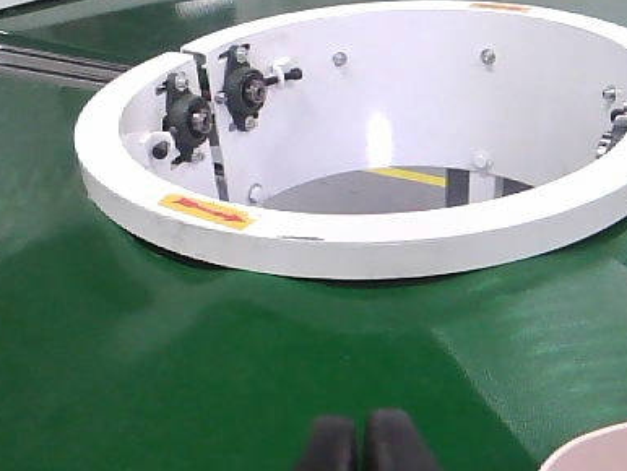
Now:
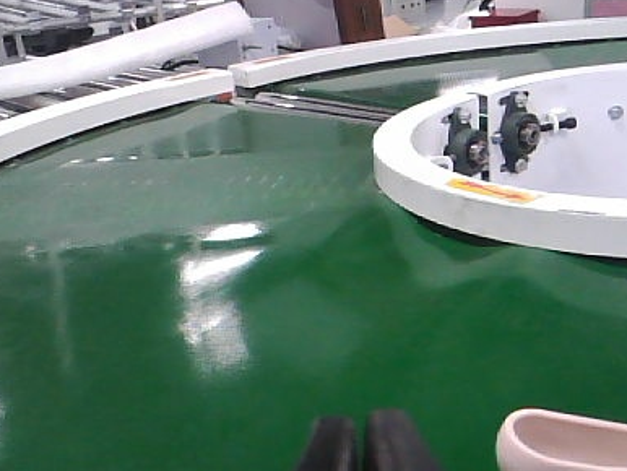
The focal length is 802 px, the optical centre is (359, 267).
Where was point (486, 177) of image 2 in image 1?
[215, 139]
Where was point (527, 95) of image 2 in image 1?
[247, 48]
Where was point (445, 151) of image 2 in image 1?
[164, 124]
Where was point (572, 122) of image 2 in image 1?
[297, 73]
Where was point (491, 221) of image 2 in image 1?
[210, 247]
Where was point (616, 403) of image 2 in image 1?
out of view
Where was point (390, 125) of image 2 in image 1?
[95, 108]
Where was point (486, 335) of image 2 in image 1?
[210, 403]
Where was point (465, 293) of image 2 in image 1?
[187, 343]
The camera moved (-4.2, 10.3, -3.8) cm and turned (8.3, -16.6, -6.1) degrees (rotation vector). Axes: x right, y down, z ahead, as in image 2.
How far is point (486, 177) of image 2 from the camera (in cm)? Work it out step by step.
Same point in image 1: (215, 139)
Lens distortion: small
With the camera's turn undone = (215, 139) rotated by (-8.3, 16.6, 6.1) degrees = (458, 255)
Parallax in y = 255 - 177 = 78 px
Pixels from centre = 255 - 267 = -12 px
Depth = (focal length · move down - pixels from centre · move ahead) / parallax = (802 · 10.3 - (-12) · (-3.8)) / 78 = (8260.6 - 45.6) / 78 = 8215 / 78 = 105.3 cm
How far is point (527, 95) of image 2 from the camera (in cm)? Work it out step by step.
Same point in image 1: (247, 48)
Lens distortion: small
With the camera's turn undone = (247, 48) rotated by (-8.3, 16.6, 6.1) degrees = (498, 171)
Parallax in y = 171 - 95 = 76 px
Pixels from centre = 171 - 267 = -96 px
Depth = (focal length · move down - pixels from centre · move ahead) / parallax = (802 · 10.3 - (-96) · (-3.8)) / 76 = (8260.6 - 364.8) / 76 = 7895.8 / 76 = 103.9 cm
